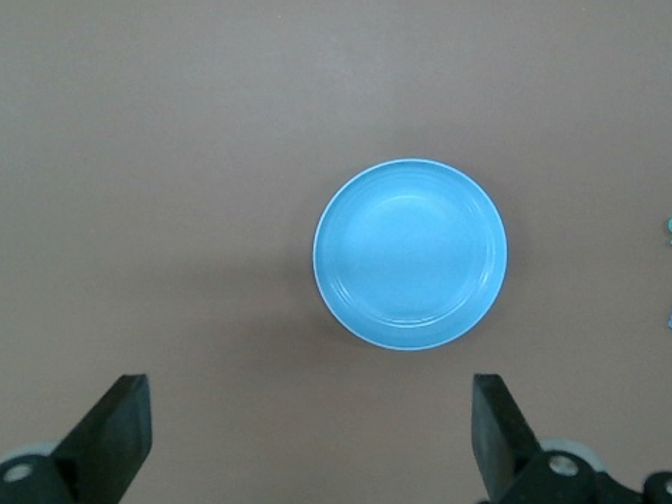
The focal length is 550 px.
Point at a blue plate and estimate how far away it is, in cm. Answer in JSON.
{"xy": [410, 237], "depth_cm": 57.2}
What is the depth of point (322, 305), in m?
0.580
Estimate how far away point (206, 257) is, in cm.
57.5
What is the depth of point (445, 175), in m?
0.557
